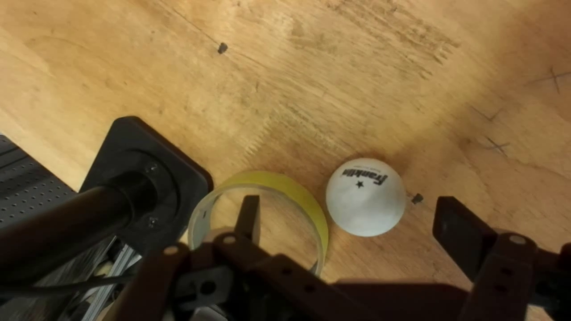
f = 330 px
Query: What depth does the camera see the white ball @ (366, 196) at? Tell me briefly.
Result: The white ball @ (366, 196) appears at a camera distance of 0.152 metres.
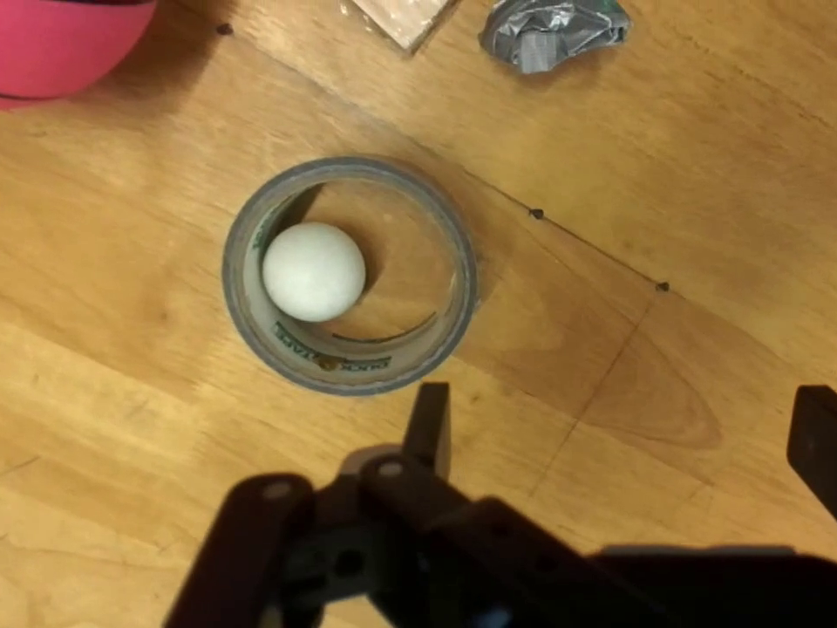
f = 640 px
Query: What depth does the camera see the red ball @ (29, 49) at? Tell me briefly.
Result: The red ball @ (29, 49) appears at a camera distance of 0.177 metres.
